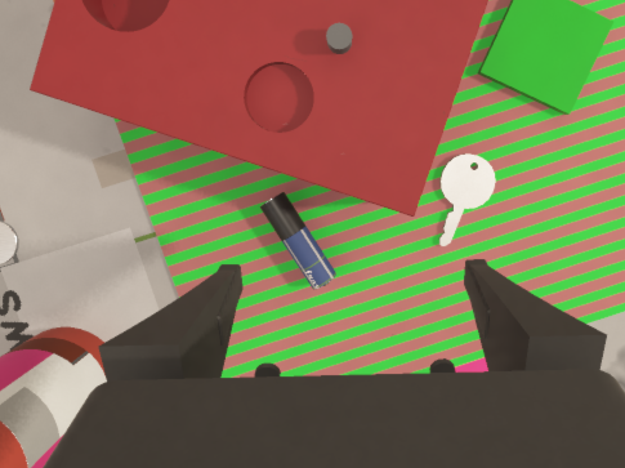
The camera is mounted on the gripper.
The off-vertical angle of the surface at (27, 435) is 0 degrees.
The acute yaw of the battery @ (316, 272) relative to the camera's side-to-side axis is 57 degrees.
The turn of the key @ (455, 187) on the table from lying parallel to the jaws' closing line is 89 degrees.
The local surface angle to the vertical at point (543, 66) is 90 degrees.
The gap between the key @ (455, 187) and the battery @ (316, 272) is 2 in.
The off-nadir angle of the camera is 11 degrees.
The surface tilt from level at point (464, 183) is 0 degrees.
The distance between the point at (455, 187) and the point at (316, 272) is 3 in.
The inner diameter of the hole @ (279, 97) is 1 in.
